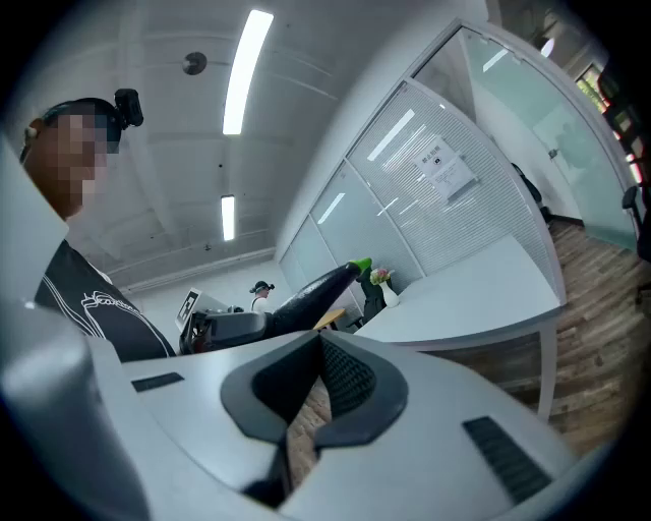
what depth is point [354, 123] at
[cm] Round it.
Close to 151cm.
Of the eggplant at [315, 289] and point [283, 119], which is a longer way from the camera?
Point [283, 119] sits farther back.
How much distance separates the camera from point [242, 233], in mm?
It's about 4103mm away.
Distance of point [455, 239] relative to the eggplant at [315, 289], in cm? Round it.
I'd say 151cm.
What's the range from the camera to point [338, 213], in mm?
2184mm, roughly.
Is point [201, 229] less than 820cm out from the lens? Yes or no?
Yes.
